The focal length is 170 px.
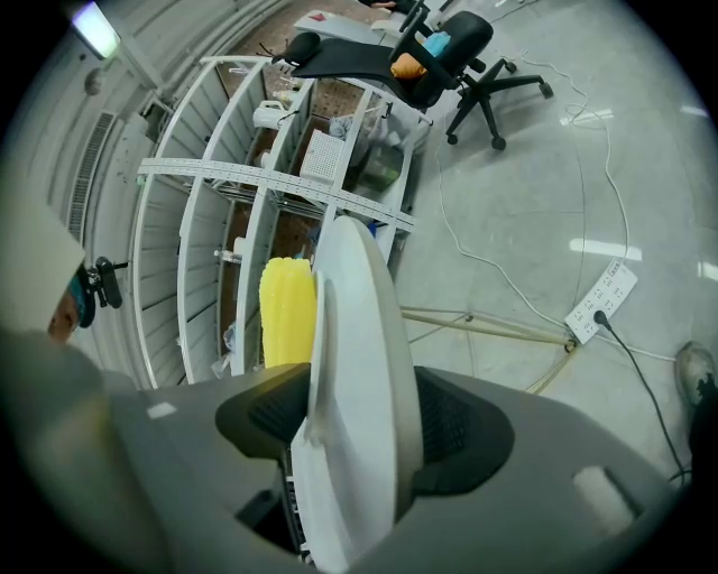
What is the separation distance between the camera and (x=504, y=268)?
51.6 centimetres

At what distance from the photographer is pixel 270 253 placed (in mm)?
1400

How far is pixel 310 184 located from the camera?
869 mm

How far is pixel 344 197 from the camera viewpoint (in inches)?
37.09

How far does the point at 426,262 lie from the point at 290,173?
4.474ft

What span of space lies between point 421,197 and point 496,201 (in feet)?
1.930

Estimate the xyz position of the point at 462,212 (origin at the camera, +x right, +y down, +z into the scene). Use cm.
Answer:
(50.4, -34.7, 73.4)

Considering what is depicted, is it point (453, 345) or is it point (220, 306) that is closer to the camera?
point (453, 345)

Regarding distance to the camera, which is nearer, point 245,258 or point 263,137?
point 245,258

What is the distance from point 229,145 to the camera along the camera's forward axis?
2.667 ft

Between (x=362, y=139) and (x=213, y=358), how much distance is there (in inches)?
92.59

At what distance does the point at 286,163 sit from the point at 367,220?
83.8 centimetres

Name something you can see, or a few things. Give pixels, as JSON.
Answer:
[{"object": "plate", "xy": [359, 371]}, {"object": "corn", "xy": [286, 315]}]

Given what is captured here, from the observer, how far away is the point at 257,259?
40.22 inches

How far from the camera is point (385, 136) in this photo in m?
0.926

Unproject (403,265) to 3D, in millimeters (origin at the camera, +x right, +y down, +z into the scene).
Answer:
(293, -121, 1148)

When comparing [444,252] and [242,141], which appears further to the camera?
[242,141]

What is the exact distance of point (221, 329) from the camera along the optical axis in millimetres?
1350
